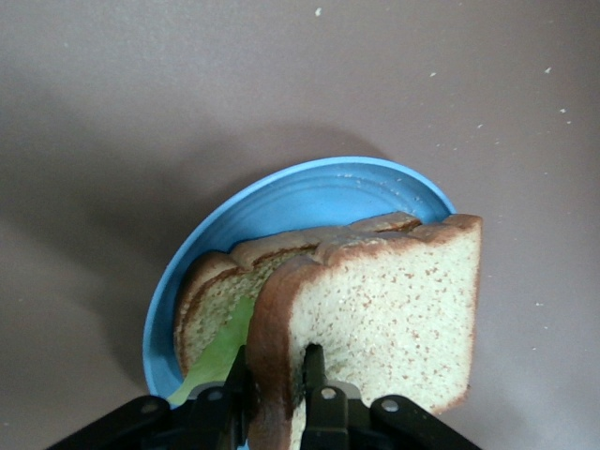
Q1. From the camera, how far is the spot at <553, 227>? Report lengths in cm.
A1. 29.8 centimetres

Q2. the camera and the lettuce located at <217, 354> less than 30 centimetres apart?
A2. yes

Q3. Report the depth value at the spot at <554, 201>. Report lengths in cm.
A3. 28.5 centimetres

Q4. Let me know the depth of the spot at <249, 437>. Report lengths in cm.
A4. 14.2 centimetres

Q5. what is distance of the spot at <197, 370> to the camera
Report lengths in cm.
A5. 16.3 centimetres

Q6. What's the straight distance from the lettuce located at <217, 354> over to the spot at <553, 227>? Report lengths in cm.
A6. 28.6 centimetres

